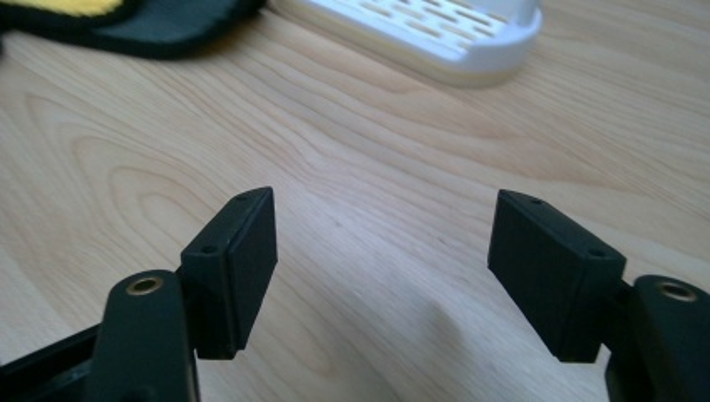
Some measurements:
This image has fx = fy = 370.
Prompt: Is the spot at pixel (536, 124) at less than 11 centimetres from the camera?
Response: No.

Prompt: So is the spot at pixel (195, 196) further from the camera than 6.5 centimetres, would you say?
Response: Yes.

Prompt: From where the camera sits, does the spot at pixel (625, 293) lie nearer than the spot at pixel (536, 103)?
Response: Yes.

Prompt: Pick the farther one: the spot at pixel (183, 258) or the spot at pixel (618, 183).
Response: The spot at pixel (618, 183).

Prompt: distance from the spot at pixel (287, 168) to the spot at pixel (195, 196)? Measure in cm. Spell it out.
Response: Four centimetres.

Prompt: Report the point-to-point distance between the spot at pixel (183, 258) and the spot at pixel (625, 293). Measure in cm. Spell it out.
Response: Eight centimetres.

Prompt: Please tell me the depth of the spot at pixel (287, 168) as seen from the camera. Measure in cm. Spell it out.
Response: Sixteen centimetres.

